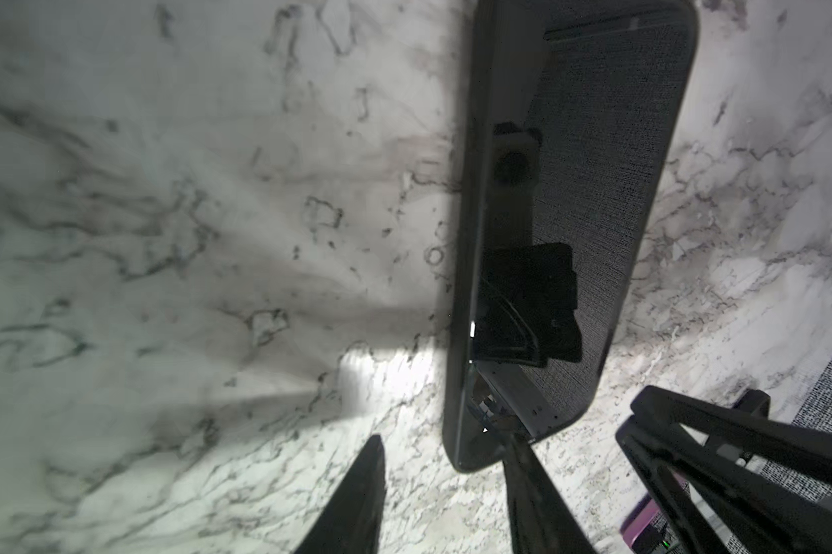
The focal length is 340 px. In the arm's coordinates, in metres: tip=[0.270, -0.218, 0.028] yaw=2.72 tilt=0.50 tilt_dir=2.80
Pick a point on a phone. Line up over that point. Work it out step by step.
Phone: pixel (585, 35)
Spot straight below the gripper: (407, 401)
Gap right in the image ≈ 0.053 m
Gap up in the image ≈ 0.100 m
Image right, in the arm's axes = (cos(yaw), sin(yaw)) = (cos(2.72), sin(2.72)) = (-0.912, 0.409)
Image up, in the arm's axes = (-sin(yaw), cos(yaw)) = (-0.409, -0.912)
Move = gap right × image right + gap up × image up = 0.053 × (-0.912, 0.409) + 0.100 × (-0.409, -0.912) = (-0.089, -0.070) m
New position = tip + move = (0.270, -0.218) + (-0.089, -0.070) = (0.181, -0.288) m
Distance to move = √((-0.089)² + (-0.070)²) = 0.113 m
Lined up before the move (within 0.02 m)? 0.113 ≥ 0.02, so no
